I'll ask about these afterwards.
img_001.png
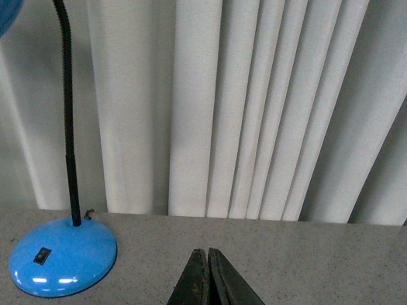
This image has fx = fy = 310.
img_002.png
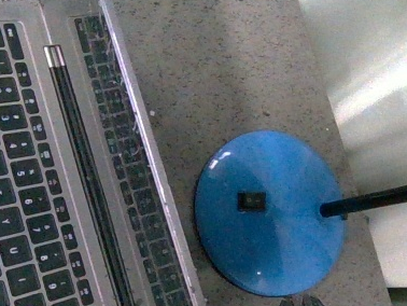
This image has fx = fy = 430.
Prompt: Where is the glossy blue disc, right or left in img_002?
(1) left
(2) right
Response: 2

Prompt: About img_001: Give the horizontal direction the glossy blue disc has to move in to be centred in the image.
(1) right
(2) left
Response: 1

